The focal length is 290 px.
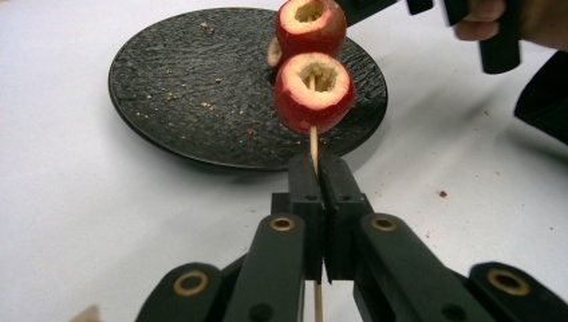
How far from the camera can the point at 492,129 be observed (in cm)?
24.8

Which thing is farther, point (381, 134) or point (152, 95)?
point (381, 134)

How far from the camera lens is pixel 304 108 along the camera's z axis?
0.090m

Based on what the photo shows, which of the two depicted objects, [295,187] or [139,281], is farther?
[139,281]

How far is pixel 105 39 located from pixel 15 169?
15.3cm

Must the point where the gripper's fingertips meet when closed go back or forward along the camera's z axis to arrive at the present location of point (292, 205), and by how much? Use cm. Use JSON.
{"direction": "back", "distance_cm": 3.6}

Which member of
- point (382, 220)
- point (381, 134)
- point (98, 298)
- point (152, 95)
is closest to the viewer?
point (382, 220)

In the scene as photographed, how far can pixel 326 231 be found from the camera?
0.266 ft

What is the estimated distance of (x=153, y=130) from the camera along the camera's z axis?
172mm

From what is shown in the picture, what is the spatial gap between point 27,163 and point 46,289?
8.4 centimetres

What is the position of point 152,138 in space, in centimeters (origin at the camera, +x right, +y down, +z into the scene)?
(-7.6, -1.3, 16.7)

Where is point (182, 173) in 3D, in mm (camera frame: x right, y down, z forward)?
(-63, 8, 182)

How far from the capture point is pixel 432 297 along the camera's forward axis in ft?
0.156

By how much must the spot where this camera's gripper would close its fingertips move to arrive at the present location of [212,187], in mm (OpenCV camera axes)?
(-54, 8, 65)

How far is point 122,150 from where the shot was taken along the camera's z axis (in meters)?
0.188

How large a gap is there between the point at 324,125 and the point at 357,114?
0.414ft

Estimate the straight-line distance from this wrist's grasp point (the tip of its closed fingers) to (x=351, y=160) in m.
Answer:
0.102

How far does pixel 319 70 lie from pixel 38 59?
0.264 m

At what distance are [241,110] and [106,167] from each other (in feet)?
0.310

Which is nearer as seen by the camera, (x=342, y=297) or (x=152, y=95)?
(x=342, y=297)

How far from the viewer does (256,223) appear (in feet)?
0.546

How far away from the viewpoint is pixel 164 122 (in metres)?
0.182

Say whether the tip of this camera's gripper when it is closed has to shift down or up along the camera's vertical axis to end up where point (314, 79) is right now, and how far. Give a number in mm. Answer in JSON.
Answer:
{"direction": "up", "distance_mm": 34}

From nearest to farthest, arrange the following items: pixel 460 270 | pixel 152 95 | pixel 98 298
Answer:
pixel 98 298, pixel 460 270, pixel 152 95

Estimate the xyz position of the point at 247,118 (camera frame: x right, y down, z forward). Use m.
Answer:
(-0.026, -0.030, 0.206)

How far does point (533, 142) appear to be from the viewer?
0.242m

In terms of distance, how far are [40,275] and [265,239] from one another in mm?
136
